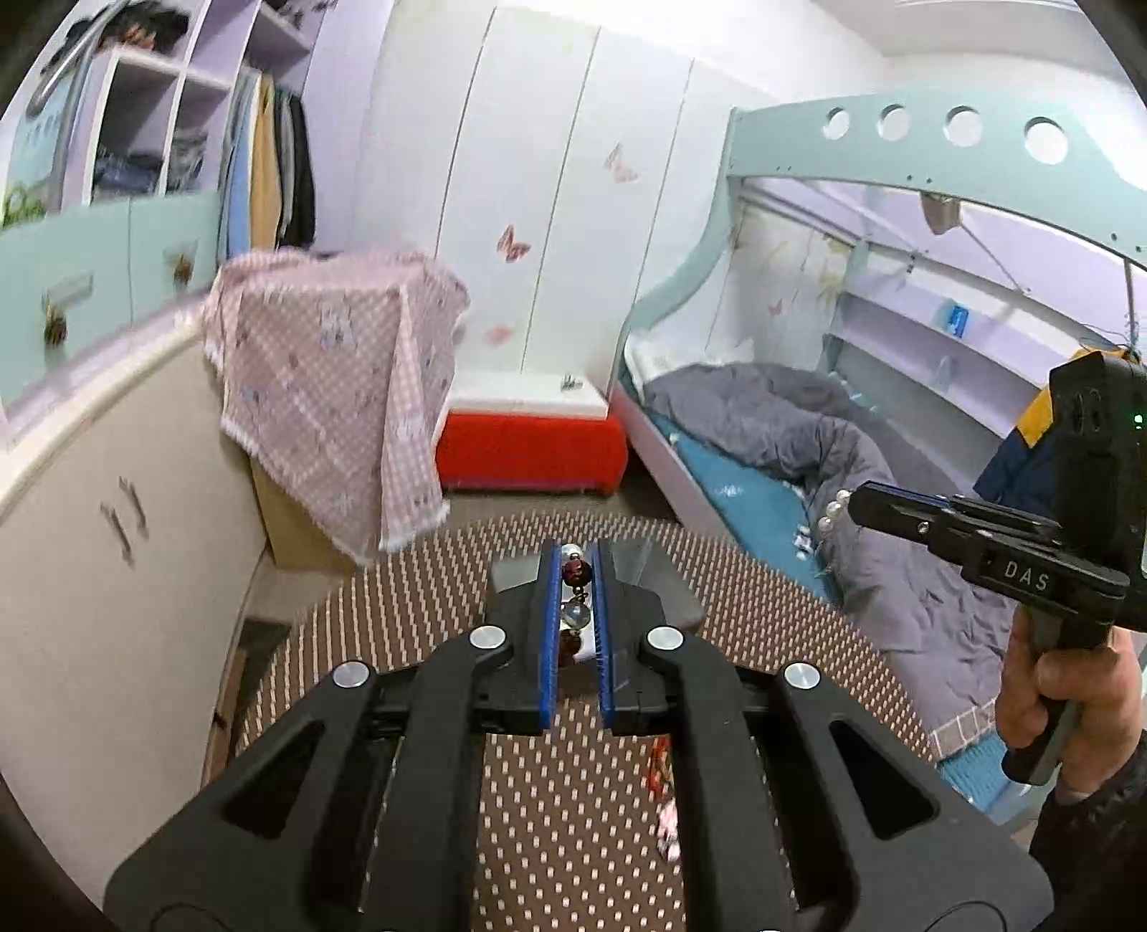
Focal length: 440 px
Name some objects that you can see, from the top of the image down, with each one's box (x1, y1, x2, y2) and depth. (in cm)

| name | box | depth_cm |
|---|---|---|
| hanging clothes | [249, 75, 282, 249] | 80.1 |
| pink plaid cloth | [204, 249, 469, 565] | 84.0 |
| white pillow | [623, 331, 753, 402] | 164.7 |
| gray blanket | [644, 364, 1014, 756] | 132.7 |
| red storage box | [437, 412, 628, 495] | 145.3 |
| gray box | [490, 538, 704, 632] | 34.0 |

